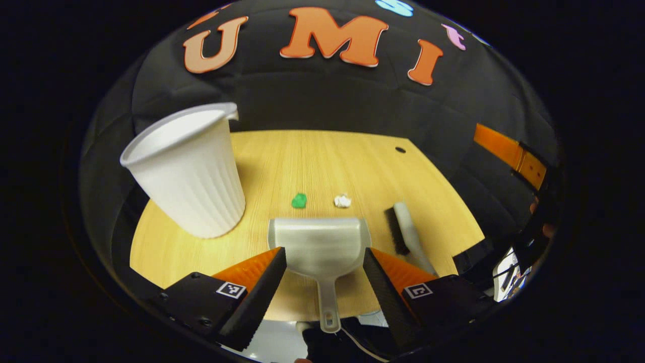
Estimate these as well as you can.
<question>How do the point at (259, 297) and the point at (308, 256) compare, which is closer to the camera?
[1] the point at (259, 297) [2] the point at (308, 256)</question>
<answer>[1] the point at (259, 297)</answer>
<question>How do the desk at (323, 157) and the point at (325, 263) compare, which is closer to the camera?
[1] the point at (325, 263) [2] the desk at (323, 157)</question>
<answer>[1] the point at (325, 263)</answer>
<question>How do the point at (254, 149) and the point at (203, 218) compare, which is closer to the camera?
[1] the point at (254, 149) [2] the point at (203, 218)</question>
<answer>[2] the point at (203, 218)</answer>
